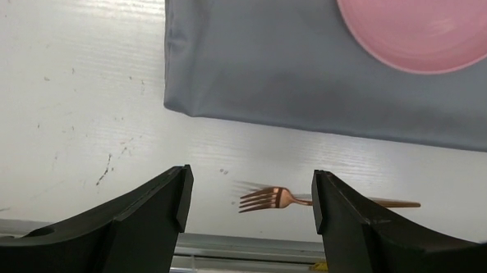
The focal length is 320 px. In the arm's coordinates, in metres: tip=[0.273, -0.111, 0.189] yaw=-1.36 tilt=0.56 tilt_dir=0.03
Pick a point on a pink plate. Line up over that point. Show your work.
Pink plate: pixel (431, 6)
Going straight down, the gripper lands at: (238, 99)
Error right in the image: about 0.181 m
Error up in the image: about 0.086 m
Image right, in the arm's axes = (cos(yaw), sin(yaw)) = (cos(-1.36), sin(-1.36)) = (0.209, -0.978)
Image up, in the arm's axes = (-sin(yaw), cos(yaw)) = (0.978, 0.209)
Move = error right * image right + error up * image up = 0.181 * (0.209, -0.978) + 0.086 * (0.978, 0.209) = (0.122, -0.159) m
Target = tip + move = (0.273, -0.111) + (0.122, -0.159) = (0.395, -0.270) m
Distance to move = sqrt(0.122^2 + (-0.159)^2) = 0.200 m
Lined up to begin with (within 0.02 m)? 0.200 >= 0.02, so no
